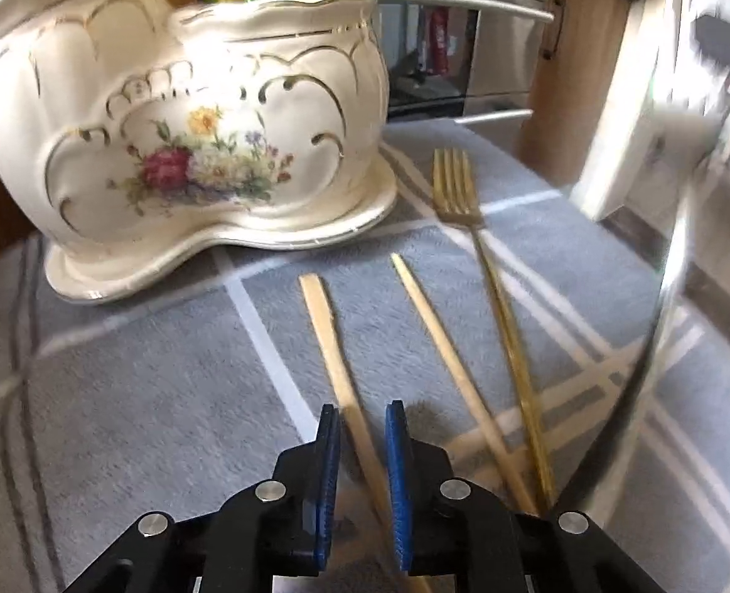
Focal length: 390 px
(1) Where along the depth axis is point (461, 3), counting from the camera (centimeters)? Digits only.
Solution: 41.3
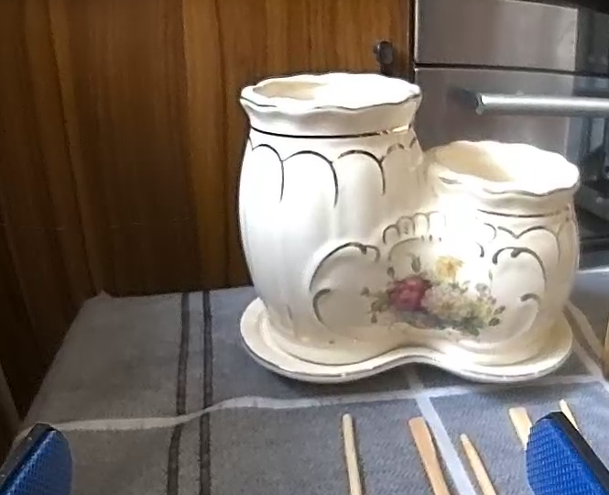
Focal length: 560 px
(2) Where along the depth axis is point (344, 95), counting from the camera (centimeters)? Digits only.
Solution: 29.2
